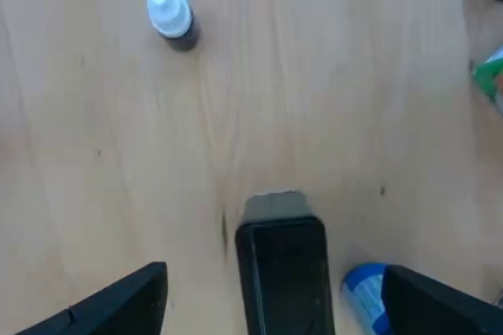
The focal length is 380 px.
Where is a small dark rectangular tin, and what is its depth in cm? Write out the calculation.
Location: (284, 281)
Edges: (241, 287), (328, 278)
Span in the image = sqrt((328 - 241)^2 + (287 - 278)^2) = 87 px
True span: about 3.0 cm
Depth = focal length * true span / span in the image = 380 * 3.0 / 87 = 13.1 cm
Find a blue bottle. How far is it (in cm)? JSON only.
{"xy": [366, 297], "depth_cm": 17.7}
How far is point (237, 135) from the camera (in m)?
0.206
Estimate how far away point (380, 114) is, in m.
0.200
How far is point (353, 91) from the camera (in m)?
0.199
